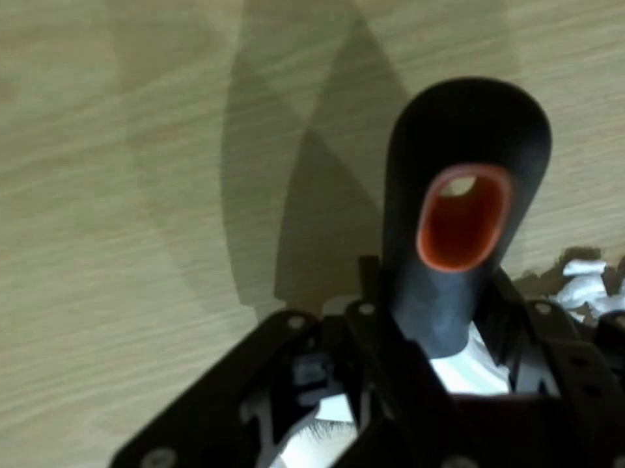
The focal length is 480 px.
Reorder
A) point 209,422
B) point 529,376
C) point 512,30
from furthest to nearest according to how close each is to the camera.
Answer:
point 512,30 → point 529,376 → point 209,422

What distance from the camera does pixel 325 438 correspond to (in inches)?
13.44

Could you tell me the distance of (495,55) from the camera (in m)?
0.244

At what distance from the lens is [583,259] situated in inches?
11.38

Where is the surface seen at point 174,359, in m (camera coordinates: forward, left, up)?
(0.320, 0.090, -0.083)

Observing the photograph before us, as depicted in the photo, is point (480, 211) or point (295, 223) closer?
point (480, 211)

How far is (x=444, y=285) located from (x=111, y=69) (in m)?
0.211

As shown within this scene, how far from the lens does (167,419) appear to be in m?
0.088

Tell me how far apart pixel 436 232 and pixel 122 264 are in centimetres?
23.0

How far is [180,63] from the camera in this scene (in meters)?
0.250

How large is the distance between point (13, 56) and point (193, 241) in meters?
0.129

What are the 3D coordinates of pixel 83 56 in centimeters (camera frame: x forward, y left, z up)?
(25.0, 11.6, 9.0)

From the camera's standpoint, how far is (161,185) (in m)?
0.276

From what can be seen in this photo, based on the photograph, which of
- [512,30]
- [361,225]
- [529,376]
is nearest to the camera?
[529,376]

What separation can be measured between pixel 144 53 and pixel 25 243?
0.136 m

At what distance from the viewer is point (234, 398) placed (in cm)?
9.3

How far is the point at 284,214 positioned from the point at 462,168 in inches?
7.37

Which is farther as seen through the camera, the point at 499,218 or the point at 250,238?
the point at 250,238

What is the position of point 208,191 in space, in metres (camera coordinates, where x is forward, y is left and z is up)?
(0.277, 0.059, 0.024)

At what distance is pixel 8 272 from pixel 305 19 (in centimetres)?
23.1

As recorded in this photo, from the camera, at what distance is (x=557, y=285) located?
0.975ft

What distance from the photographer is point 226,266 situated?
295 millimetres
